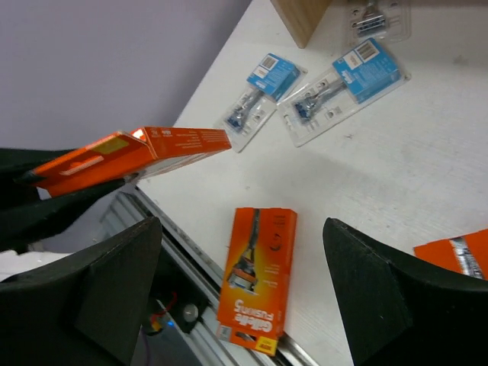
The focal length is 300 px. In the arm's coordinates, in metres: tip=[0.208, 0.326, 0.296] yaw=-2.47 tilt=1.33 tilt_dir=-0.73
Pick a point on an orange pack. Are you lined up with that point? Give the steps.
Orange pack: pixel (463, 255)
Spot straight below the gripper: (373, 276)
Offset right in the picture ≈ 0.098 m
Offset up in the picture ≈ 0.013 m
Picture right, in the arm's axes = (cos(yaw), sin(yaw)) = (cos(-2.47), sin(-2.47)) = (-0.783, -0.622)
Picture up, in the arm's axes = (-sin(yaw), cos(yaw)) = (0.622, -0.783)
Move = offset right × picture right + offset up × picture up = 0.098 × (-0.783, -0.622) + 0.013 × (0.622, -0.783) = (-0.069, -0.071) m
Goal = tip + move = (0.208, 0.326) + (-0.069, -0.071) = (0.139, 0.255) m
Length of the move = √((-0.069)² + (-0.071)²) = 0.099 m
Lined up (within 0.02 m)? 0.099 ≥ 0.02, so no
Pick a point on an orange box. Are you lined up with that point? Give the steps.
Orange box: pixel (252, 313)
Spot straight below the gripper: (373, 276)
Offset right in the picture ≈ -0.162 m
Offset up in the picture ≈ -0.043 m
Picture right, in the arm's axes = (cos(yaw), sin(yaw)) = (cos(-2.47), sin(-2.47)) = (-0.783, -0.622)
Picture up, in the arm's axes = (-sin(yaw), cos(yaw)) = (0.622, -0.783)
Move = offset right × picture right + offset up × picture up = -0.162 × (-0.783, -0.622) + (-0.043) × (0.622, -0.783) = (0.100, 0.134) m
Goal = tip + move = (0.208, 0.326) + (0.100, 0.134) = (0.308, 0.460) m
Length of the move = √(0.100² + 0.134²) = 0.167 m
Lined up (within 0.02 m)? 0.167 ≥ 0.02, so no
